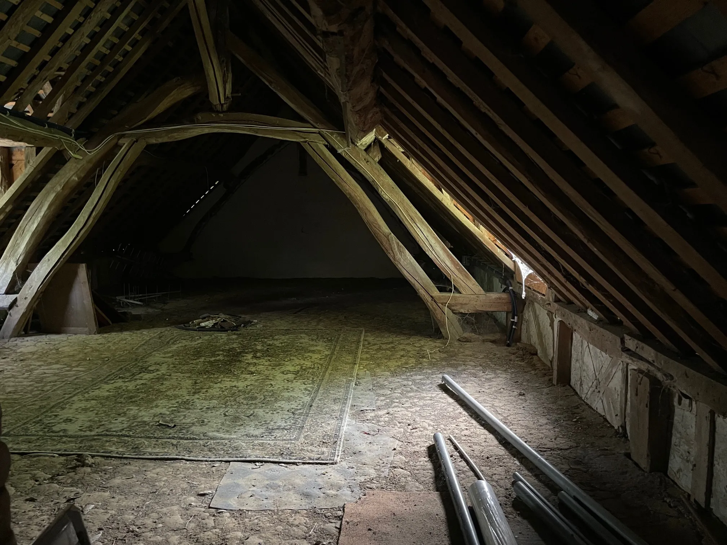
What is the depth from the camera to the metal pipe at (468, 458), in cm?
258.4
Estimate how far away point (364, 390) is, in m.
3.64
